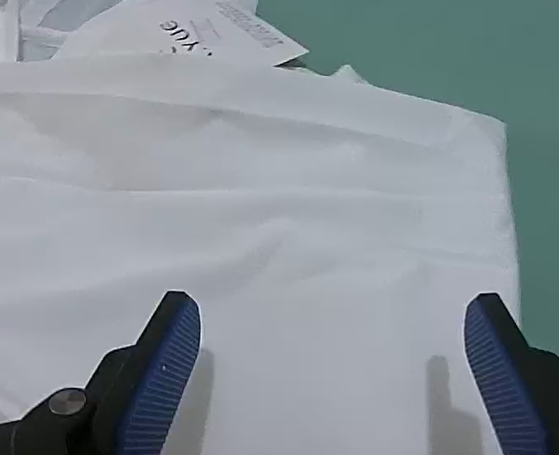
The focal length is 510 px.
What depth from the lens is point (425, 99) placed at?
0.730ft

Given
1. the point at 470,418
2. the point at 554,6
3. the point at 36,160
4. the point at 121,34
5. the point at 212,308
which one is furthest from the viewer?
the point at 554,6

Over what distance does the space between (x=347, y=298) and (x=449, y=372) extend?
0.042 meters

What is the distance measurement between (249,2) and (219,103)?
0.097 metres

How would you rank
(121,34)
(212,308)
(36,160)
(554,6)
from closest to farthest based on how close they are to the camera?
(212,308) → (36,160) → (121,34) → (554,6)

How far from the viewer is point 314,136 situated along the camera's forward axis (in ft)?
0.650

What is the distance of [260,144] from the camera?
0.195 meters

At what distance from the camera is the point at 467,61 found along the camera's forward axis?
0.245m

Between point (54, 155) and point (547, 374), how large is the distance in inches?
7.36

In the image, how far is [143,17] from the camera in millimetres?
232

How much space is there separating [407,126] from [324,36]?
0.077 metres

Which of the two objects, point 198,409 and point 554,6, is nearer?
point 198,409

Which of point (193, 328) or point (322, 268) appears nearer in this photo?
point (193, 328)

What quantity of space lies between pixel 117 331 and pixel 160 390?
0.237 feet

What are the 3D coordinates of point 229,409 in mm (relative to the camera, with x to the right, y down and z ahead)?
(-16, 56, 149)

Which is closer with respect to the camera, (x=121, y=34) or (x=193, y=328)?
(x=193, y=328)

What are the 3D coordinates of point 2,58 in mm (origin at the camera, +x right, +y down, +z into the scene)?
(-140, -79, 216)

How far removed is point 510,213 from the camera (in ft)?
0.629

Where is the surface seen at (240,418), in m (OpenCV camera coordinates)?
(-0.013, 0.058, 0.148)

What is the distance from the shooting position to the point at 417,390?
0.150m

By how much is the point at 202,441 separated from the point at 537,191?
169mm

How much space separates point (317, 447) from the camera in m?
0.142

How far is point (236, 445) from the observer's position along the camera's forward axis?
143 mm
